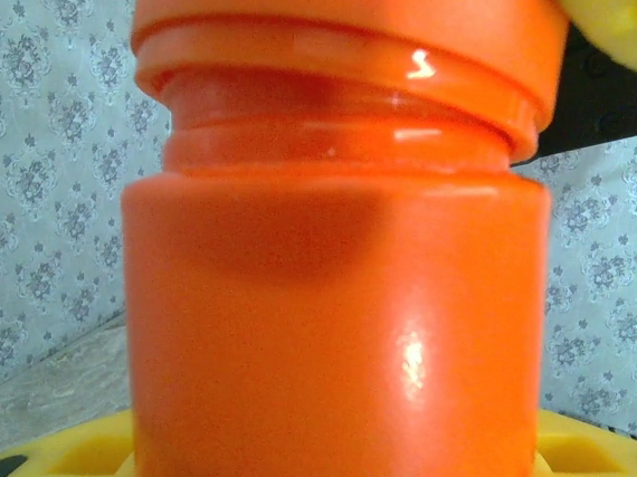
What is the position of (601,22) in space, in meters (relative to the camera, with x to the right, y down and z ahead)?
(0.028, -0.021, 0.042)

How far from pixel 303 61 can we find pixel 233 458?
4.1 cm

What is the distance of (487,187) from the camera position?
0.147 ft

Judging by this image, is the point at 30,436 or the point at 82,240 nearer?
the point at 30,436

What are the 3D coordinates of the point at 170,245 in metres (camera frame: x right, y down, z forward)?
(-0.015, 0.001, 0.045)

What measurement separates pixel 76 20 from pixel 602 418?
87.2 cm

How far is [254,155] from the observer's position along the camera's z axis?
0.149 ft

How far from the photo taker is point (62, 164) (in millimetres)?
537

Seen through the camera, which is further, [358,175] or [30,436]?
[30,436]

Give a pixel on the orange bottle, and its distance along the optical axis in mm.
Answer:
(333, 317), 43 mm

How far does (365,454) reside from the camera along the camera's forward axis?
4.4cm

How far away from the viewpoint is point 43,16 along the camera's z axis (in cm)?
46.9

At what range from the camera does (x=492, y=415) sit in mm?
48

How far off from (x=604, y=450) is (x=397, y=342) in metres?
0.043

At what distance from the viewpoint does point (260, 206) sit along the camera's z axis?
0.139ft

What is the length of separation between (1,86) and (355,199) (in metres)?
0.540

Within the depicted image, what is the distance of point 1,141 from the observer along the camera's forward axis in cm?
46.3

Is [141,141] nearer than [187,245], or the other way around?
[187,245]
